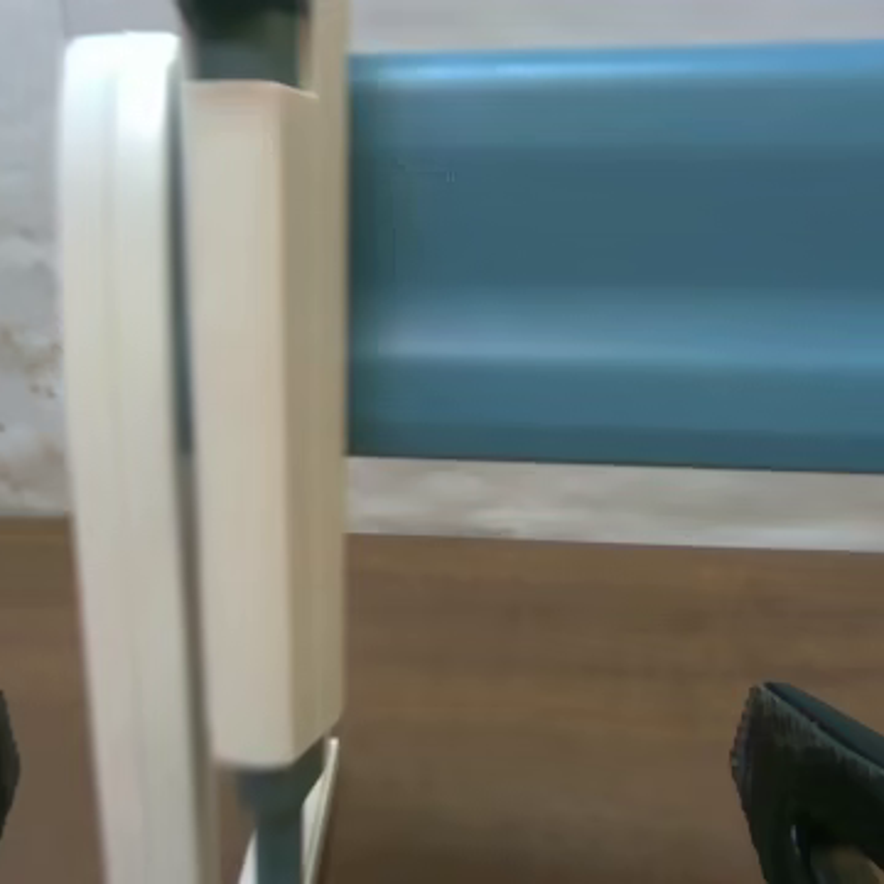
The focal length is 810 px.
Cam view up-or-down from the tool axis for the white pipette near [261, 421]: Up.
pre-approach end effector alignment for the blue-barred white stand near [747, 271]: 6 centimetres to the right / 4 centimetres up.
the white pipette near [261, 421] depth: 13 centimetres.
